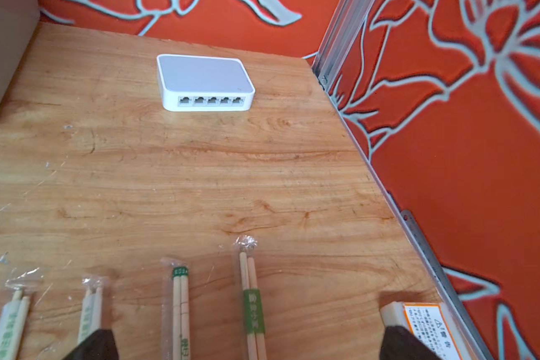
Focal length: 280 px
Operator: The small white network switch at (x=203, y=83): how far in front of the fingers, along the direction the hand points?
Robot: Counting only the direction the gripper points, the small white network switch at (x=203, y=83) is ahead of the jaw tips by 260 mm.
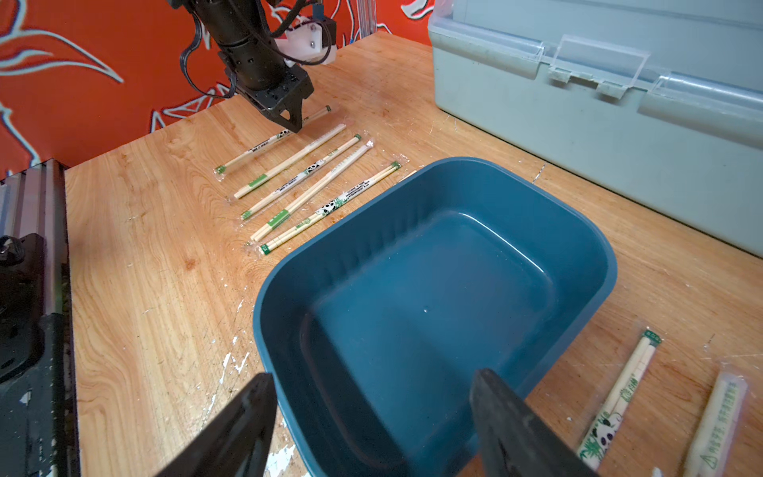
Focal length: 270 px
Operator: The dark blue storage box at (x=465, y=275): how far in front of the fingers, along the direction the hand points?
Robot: Counting only the direction the gripper points, the dark blue storage box at (x=465, y=275) is ahead of the jaw tips by 151 mm.
